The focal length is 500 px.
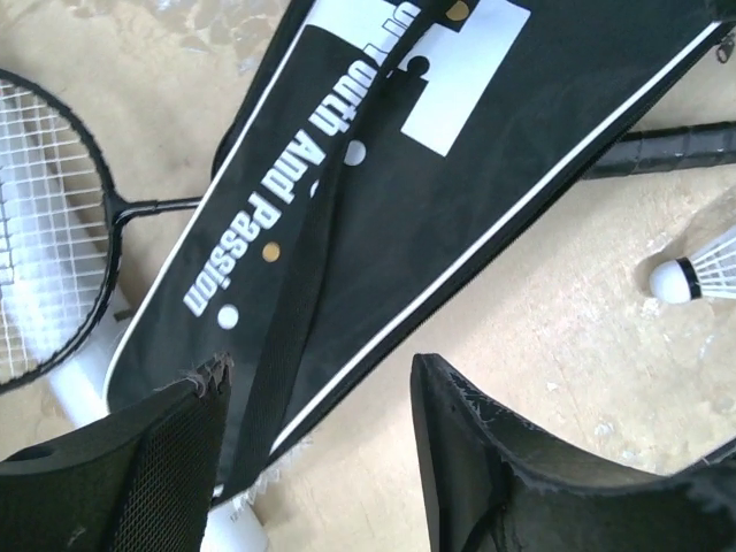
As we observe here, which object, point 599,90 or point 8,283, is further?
point 8,283

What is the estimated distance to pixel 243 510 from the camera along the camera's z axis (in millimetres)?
326

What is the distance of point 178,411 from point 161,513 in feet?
0.061

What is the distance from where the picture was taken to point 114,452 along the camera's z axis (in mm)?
74

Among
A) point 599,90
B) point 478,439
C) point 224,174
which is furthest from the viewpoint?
point 224,174

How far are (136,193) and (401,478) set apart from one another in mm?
273

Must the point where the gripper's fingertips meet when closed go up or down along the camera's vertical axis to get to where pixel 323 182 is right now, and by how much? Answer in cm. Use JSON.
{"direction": "up", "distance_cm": 7.1}

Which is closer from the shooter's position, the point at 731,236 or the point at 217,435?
the point at 217,435

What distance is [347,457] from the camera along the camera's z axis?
1.139ft

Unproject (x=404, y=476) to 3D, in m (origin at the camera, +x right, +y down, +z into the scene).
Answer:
(0.025, 0.141, 0.345)

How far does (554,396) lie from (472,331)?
0.070 meters

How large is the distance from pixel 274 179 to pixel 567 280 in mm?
199

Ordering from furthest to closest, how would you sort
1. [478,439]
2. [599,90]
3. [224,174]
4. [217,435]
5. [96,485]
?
[224,174]
[599,90]
[217,435]
[478,439]
[96,485]

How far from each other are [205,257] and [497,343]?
0.195 m

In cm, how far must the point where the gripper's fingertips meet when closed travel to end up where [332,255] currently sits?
9.7

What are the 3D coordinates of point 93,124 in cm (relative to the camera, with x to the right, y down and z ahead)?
(-19.1, -10.5, 33.8)

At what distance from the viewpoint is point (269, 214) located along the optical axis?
0.793ft

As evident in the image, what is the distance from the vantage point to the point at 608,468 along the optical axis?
0.076 metres

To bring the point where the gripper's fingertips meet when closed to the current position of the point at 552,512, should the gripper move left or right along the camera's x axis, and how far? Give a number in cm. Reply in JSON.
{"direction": "right", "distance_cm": 3.1}

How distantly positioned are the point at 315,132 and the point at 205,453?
0.563ft

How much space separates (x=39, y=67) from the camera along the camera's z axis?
13.30 inches

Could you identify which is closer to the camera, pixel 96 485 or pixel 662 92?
pixel 96 485

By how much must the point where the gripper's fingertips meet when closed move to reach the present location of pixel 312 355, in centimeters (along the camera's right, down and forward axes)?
(-1.6, 1.2, 9.0)

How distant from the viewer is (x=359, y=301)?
237 mm

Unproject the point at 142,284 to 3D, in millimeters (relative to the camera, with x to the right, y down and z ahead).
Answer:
(-161, 6, 347)

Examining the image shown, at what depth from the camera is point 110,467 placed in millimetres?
68

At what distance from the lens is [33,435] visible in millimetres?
368
